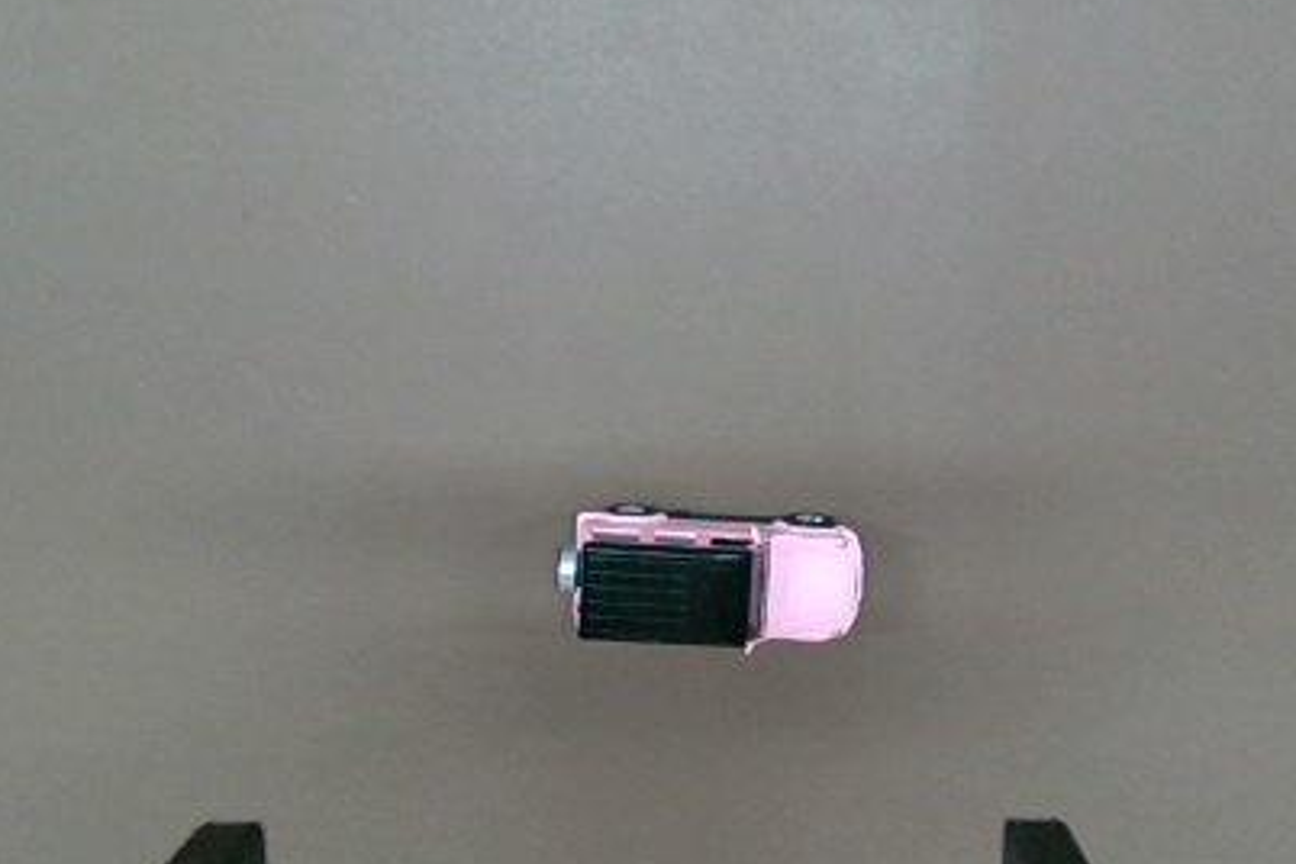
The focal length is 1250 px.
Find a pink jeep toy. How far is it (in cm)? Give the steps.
Position in the image: (665, 578)
Opposite edges: (558, 569), (857, 585)
Size in the image = √((857 − 558)² + (585 − 569)²) = 299 px
Real size ≈ 12.8 cm
Depth = focal length × real size ÷ size in the image = 1250 × 12.8 ÷ 299 = 53.5 cm
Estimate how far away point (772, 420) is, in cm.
56.1
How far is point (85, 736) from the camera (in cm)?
57.5
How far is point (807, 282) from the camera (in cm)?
55.3
